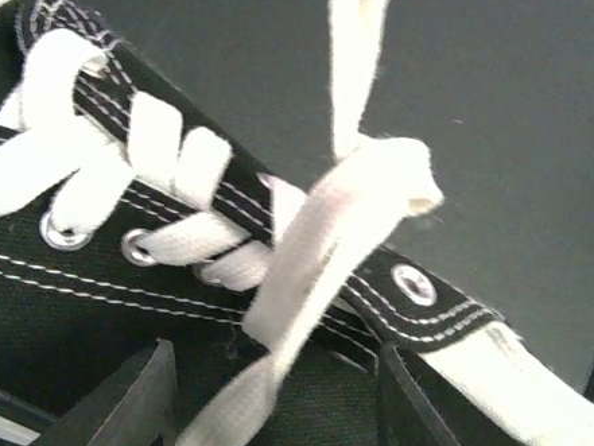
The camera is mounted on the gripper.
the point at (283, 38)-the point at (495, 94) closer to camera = point at (283, 38)
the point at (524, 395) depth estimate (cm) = 12.6
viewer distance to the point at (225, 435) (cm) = 10.8
